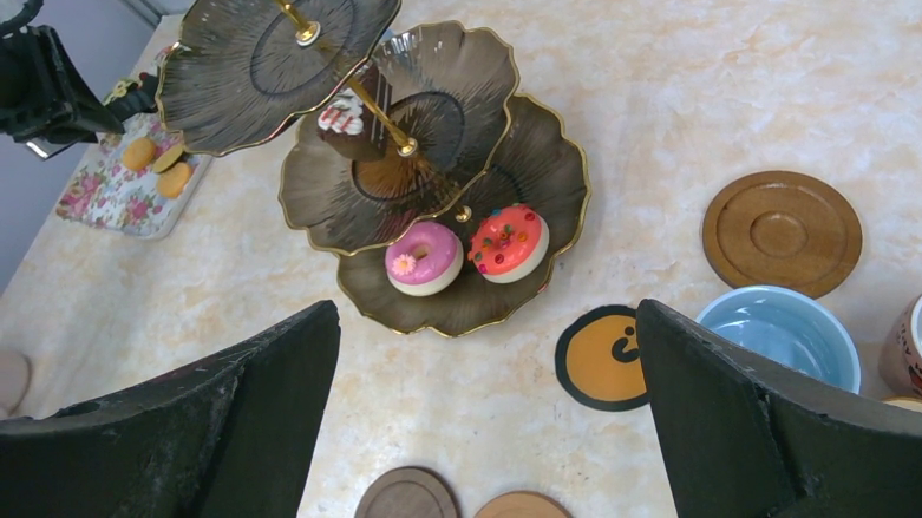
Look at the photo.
Query: Would you be wrong to say the bare brown coaster at x=780, y=223 is in neither the centre nor the right of the picture? Return JSON.
Result: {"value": "yes"}
Query: If you cut the picture in two and binned the half without the light blue mug, which half, left or right, did you bin? Return JSON.
Result: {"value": "left"}
Query: Sweeping across the image from its right edge, which of the light blue mug or the pink doughnut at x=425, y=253 would the gripper draw level with first? Return JSON.
Result: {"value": "the light blue mug"}
Query: If a left-to-right scan line sweeps across the photo, does it pass the gripper after or before the pink doughnut? Return JSON.
Result: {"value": "after"}
